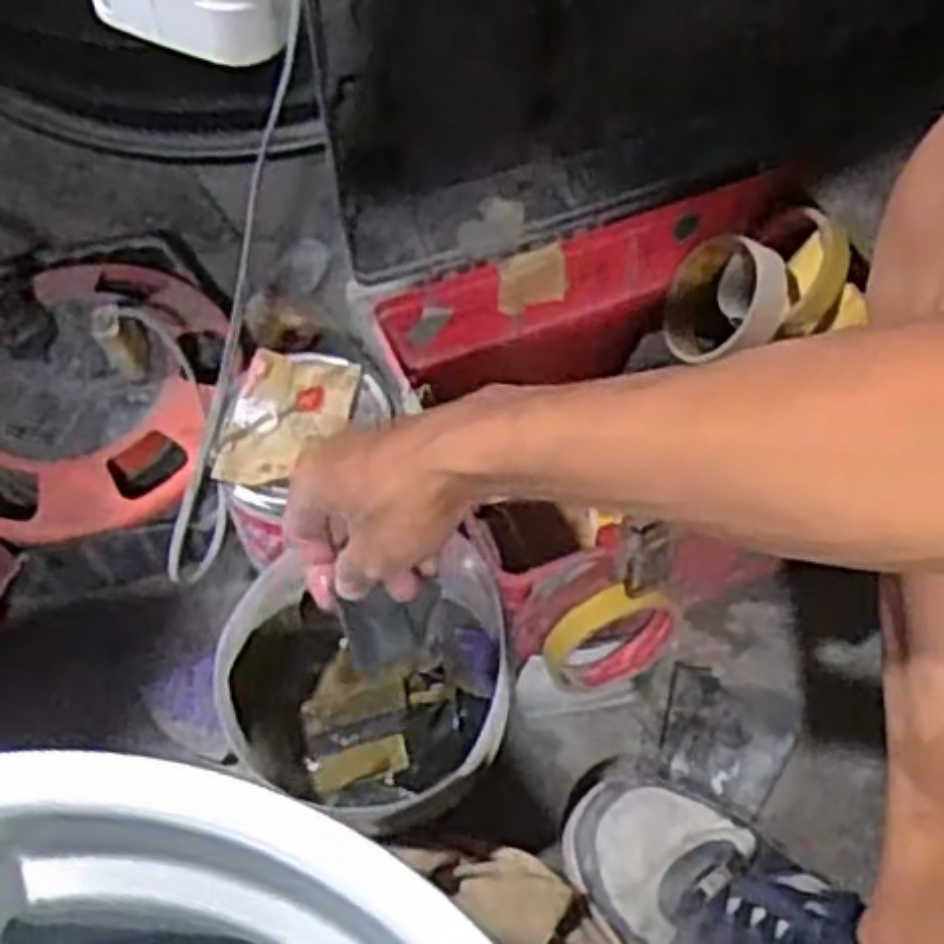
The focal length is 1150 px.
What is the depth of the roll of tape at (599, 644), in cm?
66.7
